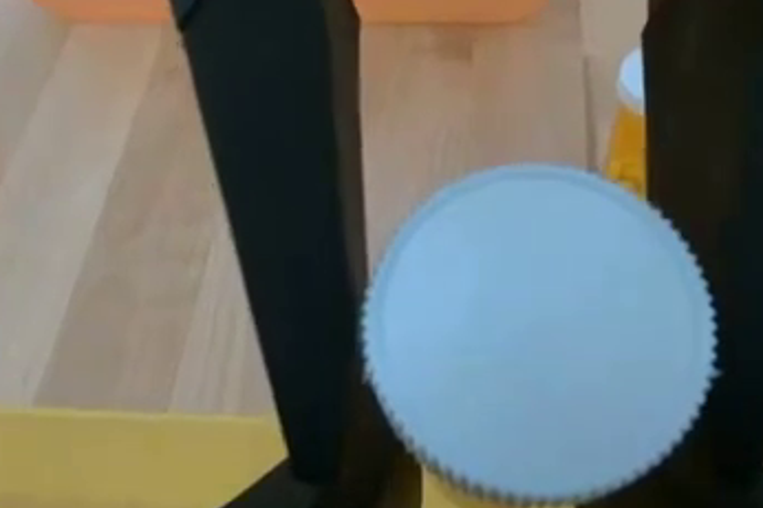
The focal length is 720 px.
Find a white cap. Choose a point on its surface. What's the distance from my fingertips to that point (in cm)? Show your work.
Where the fingertips would meet: pixel (498, 395), depth ≈ 11.0 cm
White cap: pixel (541, 314), depth ≈ 5.1 cm
Forward = object depth − fingertip depth = 5.1 − 11.0 = -5.9 cm
Right of the fingertips ≈ -0.2 cm
Down from the fingertips ≈ -1.6 cm
Straight-line distance = √(forward² + right² + down²) = √((-5.9)² + (-0.2)² + (-1.6)²) = 6.1 cm
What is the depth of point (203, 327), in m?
0.25
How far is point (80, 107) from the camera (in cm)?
30.3
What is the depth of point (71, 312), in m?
0.25
